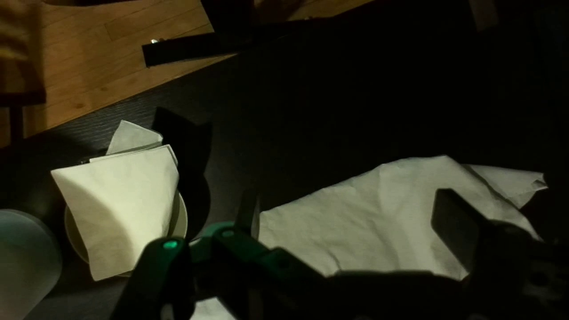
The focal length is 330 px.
Q: Find the depth of the spot at (511, 179). Roughly is fine.
A: 56 cm
Q: Which is nearest the camera out of the spot at (89, 130) and the spot at (60, 70)?
A: The spot at (89, 130)
Q: i need the depth for the white cloth at (126, 202)
Roughly is fine.
A: 44 cm
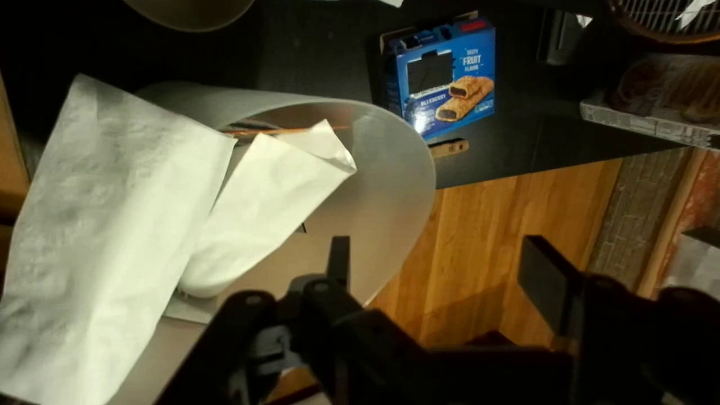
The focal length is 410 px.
Q: Find the depth of the spot at (435, 291). Roughly is fine.
A: 229 cm
Q: Which is nearest the camera out of the blue box at (449, 78) and the spot at (548, 312)?
A: The spot at (548, 312)
Q: i need the depth for the spot at (399, 112)
Roughly is fine.
A: 65 cm
